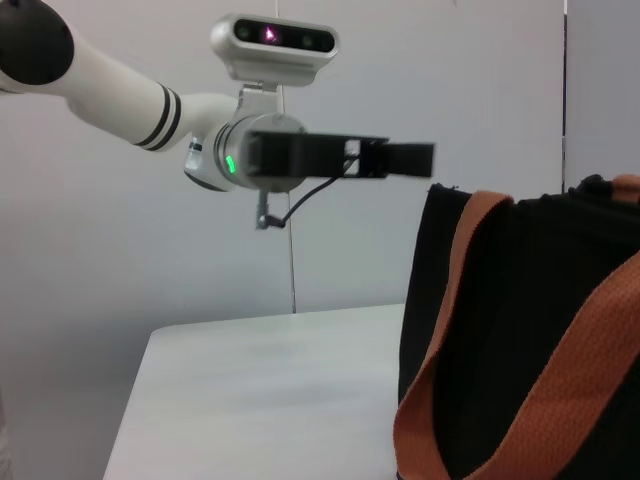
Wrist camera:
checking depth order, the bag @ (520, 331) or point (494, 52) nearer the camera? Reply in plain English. The bag @ (520, 331) and point (494, 52) differ in depth, and the closer of them is the bag @ (520, 331).
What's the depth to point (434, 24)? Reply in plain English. The distance from the camera to point (434, 24) is 0.845 m.
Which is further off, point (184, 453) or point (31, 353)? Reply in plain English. Out of point (184, 453) and point (31, 353), the one further from the camera is point (31, 353).
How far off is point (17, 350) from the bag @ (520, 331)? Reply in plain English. In the real scene, the bag @ (520, 331) and point (17, 350) are separated by 0.748 m, point to point.
